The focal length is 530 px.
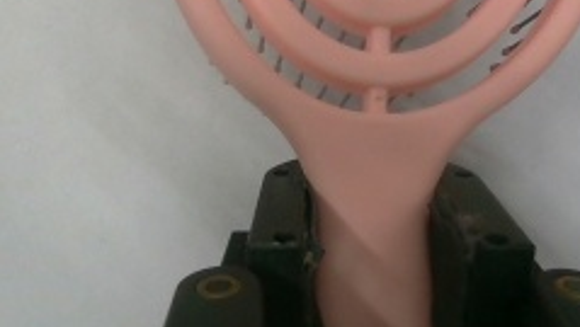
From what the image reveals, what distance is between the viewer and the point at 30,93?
0.451ft

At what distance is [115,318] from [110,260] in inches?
0.54

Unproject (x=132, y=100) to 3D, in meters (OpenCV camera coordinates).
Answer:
(-0.040, -0.016, 0.136)

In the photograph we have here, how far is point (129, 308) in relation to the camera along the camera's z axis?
4.98 inches

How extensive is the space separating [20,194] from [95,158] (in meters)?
0.020

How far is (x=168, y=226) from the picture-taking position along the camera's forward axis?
13.0cm

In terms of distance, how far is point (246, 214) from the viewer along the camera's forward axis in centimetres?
13.0

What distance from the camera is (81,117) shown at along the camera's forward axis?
0.445 ft

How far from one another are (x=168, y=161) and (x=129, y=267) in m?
0.028

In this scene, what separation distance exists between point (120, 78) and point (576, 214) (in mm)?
121

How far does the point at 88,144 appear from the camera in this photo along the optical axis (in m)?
0.134

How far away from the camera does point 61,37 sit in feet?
0.460

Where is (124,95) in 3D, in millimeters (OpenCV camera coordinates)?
(-42, -17, 137)

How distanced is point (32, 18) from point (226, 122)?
2.30 inches

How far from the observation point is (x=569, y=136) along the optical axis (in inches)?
5.22

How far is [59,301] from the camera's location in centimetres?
12.7

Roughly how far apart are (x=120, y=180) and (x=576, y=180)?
0.115 metres

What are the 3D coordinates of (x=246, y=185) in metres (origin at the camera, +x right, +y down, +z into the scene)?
(-0.011, 0.005, 0.132)
